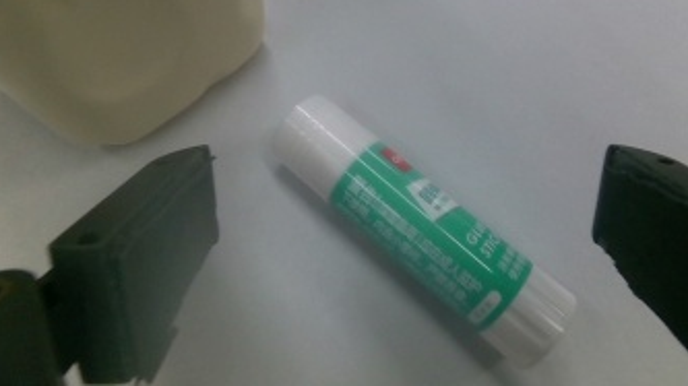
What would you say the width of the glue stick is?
23 mm.

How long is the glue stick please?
94 mm.

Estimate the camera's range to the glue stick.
117 mm.

